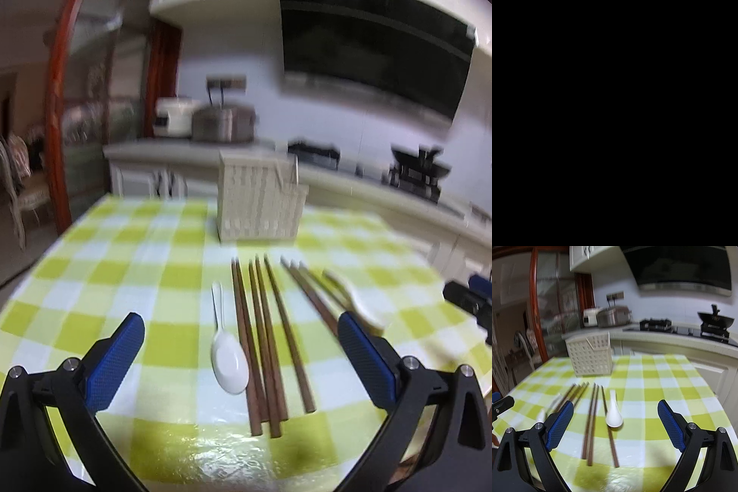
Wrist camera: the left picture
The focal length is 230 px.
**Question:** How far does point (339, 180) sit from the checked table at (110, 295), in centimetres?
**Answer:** 64.7 cm

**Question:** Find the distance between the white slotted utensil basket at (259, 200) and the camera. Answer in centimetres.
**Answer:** 37.7 cm

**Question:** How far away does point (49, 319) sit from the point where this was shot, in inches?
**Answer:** 8.0 in

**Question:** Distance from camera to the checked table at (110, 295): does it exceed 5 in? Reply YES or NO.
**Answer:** YES

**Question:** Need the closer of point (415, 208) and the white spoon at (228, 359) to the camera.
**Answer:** the white spoon at (228, 359)

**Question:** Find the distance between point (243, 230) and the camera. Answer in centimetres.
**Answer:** 39.8 cm

